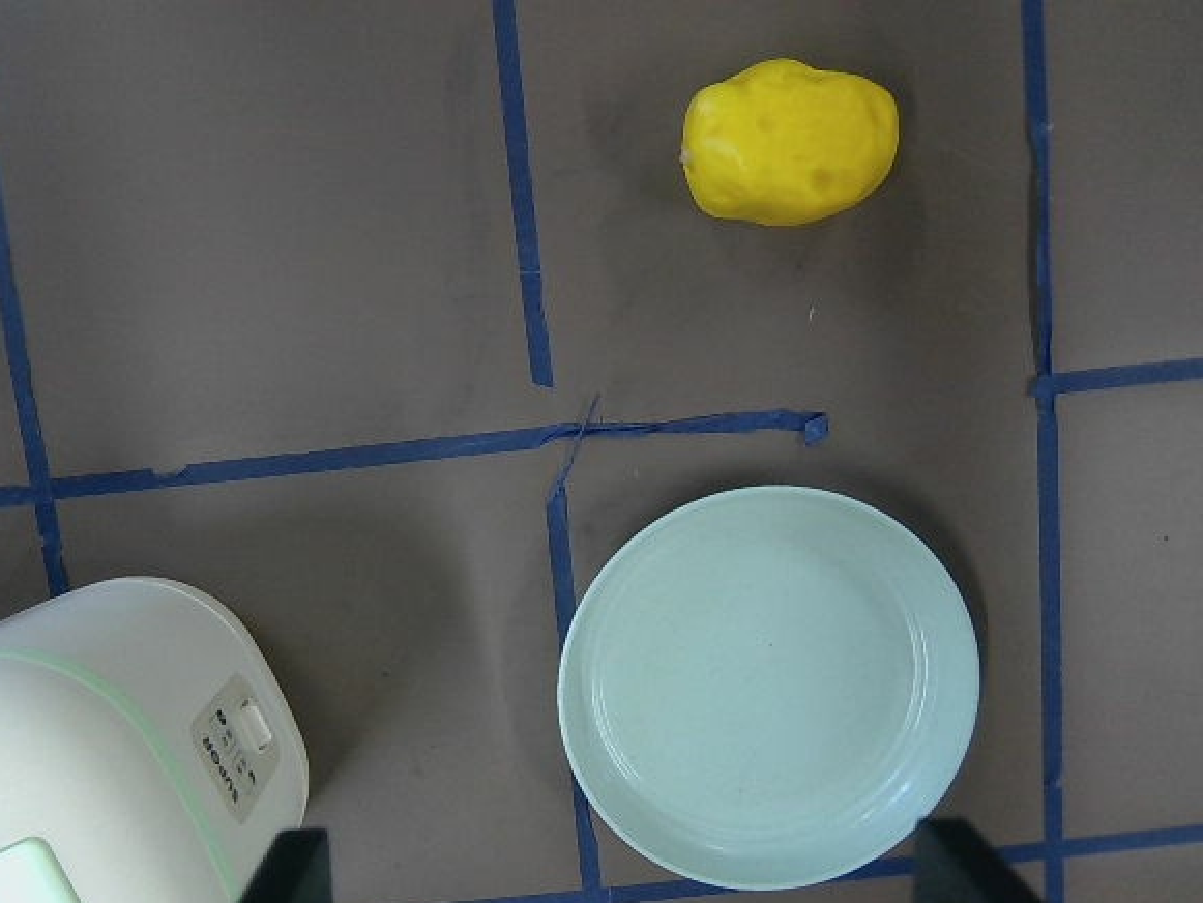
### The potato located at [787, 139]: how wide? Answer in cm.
9.0 centimetres

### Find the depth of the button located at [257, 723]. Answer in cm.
40.3 centimetres

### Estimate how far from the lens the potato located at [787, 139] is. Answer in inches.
15.2 inches

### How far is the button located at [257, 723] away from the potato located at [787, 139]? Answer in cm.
32.5 centimetres

